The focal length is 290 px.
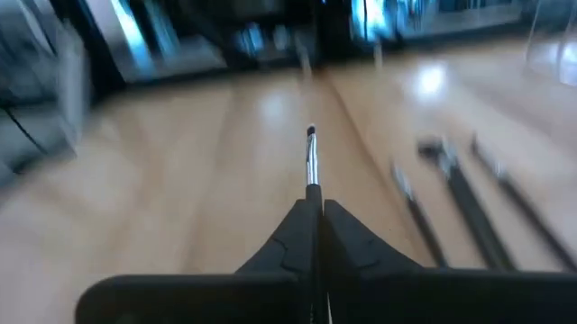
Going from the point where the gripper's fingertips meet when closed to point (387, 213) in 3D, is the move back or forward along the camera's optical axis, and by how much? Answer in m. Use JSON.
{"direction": "forward", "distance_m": 0.080}

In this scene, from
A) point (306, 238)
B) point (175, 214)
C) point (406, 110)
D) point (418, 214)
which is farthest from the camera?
point (406, 110)

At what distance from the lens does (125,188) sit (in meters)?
0.259

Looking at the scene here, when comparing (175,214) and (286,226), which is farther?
(175,214)

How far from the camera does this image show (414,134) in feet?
0.866

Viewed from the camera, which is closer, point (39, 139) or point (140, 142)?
point (140, 142)

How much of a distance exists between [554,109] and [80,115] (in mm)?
533

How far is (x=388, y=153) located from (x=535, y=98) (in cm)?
17.4

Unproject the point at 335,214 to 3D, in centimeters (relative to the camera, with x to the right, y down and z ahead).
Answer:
(1.6, 1.6, 9.2)

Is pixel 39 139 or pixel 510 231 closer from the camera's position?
pixel 510 231

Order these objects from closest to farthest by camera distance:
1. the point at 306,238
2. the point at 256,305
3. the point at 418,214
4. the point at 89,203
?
the point at 256,305, the point at 306,238, the point at 418,214, the point at 89,203

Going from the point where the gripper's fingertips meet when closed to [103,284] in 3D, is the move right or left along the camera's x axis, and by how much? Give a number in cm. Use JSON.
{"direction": "left", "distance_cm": 3.3}

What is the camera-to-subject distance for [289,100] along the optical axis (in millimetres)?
373

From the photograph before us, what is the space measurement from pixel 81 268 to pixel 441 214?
0.233 meters

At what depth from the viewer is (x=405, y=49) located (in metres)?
0.447

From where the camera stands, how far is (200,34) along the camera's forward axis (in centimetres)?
41.9

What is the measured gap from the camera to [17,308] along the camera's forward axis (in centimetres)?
17.0

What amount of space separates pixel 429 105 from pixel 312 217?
271mm

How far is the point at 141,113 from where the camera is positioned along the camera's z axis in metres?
0.411

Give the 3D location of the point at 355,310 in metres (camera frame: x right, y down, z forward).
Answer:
(0.015, 0.032, 0.064)

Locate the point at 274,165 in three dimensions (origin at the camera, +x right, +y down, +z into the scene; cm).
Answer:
(-1.0, 0.1, 25.5)

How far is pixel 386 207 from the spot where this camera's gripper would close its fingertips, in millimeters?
103

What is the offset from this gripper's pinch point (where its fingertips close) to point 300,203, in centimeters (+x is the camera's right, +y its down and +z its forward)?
(-0.5, -0.5, -0.8)

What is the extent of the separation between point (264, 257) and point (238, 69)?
1.397ft

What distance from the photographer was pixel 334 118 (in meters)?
0.312

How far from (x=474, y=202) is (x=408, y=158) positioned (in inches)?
2.39

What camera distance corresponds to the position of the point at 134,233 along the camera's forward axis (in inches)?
8.20
